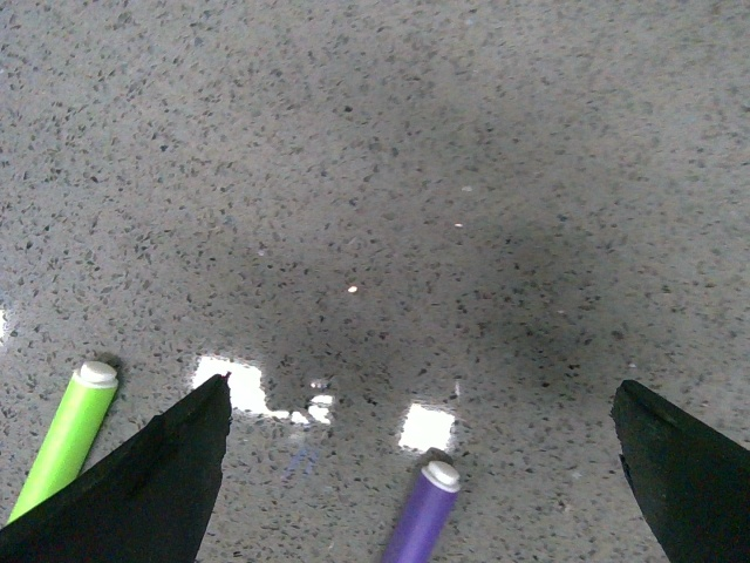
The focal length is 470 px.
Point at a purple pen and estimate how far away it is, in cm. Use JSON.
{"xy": [425, 513], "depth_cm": 16.3}
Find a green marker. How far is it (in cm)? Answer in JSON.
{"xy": [89, 393], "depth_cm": 16.1}
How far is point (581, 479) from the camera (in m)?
0.17
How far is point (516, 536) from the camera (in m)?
0.17
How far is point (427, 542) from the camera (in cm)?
16.4
